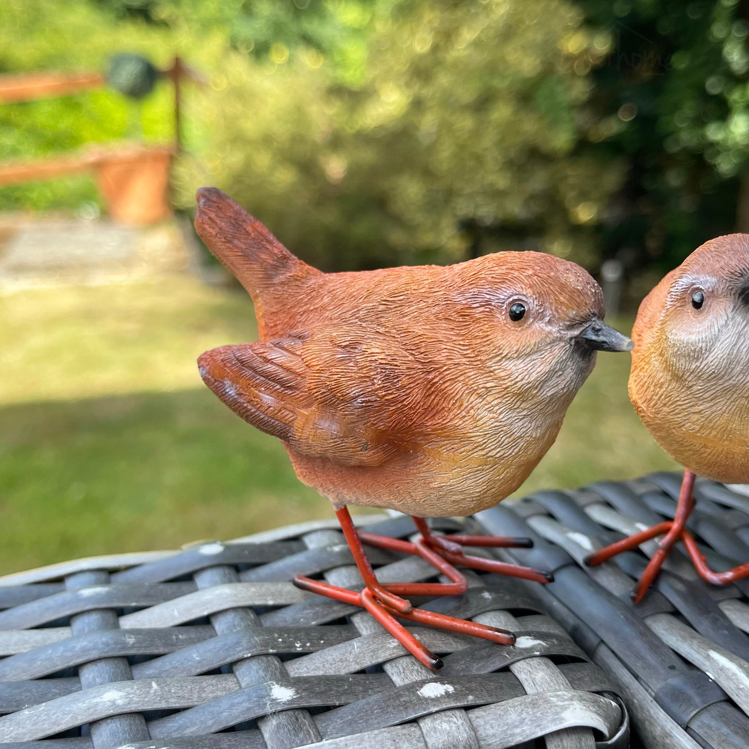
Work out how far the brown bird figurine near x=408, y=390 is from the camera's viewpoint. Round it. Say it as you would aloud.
Twenty-six centimetres
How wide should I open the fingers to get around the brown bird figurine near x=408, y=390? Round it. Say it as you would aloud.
Ten centimetres
